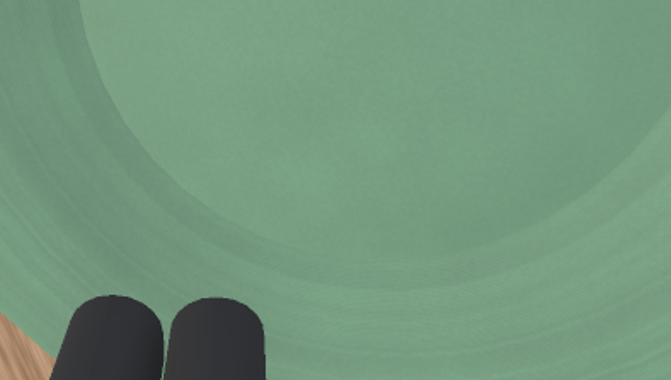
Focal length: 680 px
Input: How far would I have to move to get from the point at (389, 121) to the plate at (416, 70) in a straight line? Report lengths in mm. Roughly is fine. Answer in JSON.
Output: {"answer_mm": 11}
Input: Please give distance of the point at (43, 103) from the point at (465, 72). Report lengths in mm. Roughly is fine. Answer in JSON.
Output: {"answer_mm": 83}
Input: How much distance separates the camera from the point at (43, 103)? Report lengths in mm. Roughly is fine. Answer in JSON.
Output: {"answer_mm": 133}
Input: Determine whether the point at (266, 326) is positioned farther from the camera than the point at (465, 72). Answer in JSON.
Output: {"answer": true}
